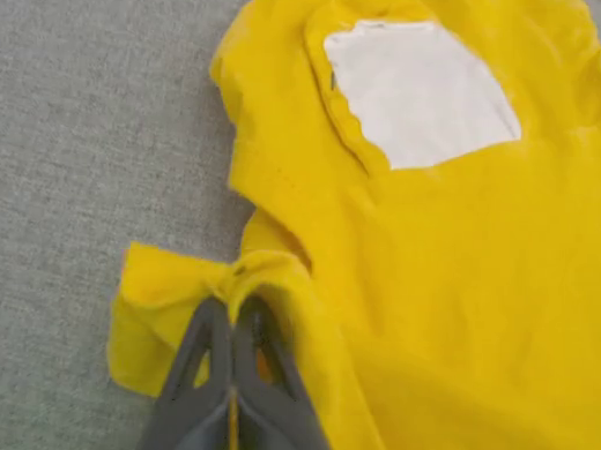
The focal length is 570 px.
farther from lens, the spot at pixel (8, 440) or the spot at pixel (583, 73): The spot at pixel (583, 73)
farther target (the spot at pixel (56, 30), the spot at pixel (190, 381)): The spot at pixel (56, 30)
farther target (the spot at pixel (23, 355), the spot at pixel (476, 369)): The spot at pixel (476, 369)
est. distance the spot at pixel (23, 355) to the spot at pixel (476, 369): 11.1cm
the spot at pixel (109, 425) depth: 11.3cm
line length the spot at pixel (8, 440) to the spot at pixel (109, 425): 2.1cm
